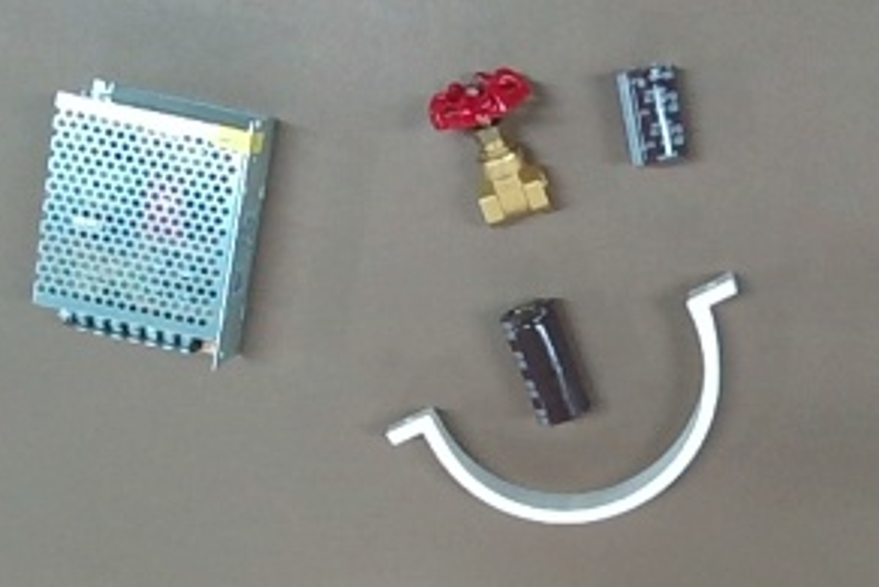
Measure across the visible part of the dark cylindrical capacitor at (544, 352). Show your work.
True span ≈ 6.5 cm
Endpoints: (527, 301), (566, 419)
Span in the image = sqrt((566 - 527)^2 + (419 - 301)^2) = 124 px
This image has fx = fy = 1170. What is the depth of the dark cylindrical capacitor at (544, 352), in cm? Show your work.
Depth = focal length * true span / span in the image = 1170 * 6.5 / 124 = 61.3 cm
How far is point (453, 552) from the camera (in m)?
0.651
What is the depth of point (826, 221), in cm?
61.2
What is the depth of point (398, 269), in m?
0.623
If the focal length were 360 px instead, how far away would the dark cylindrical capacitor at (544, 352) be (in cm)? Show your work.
Depth = focal length * true span / span in the image = 360 * 6.5 / 124 = 18.9 cm
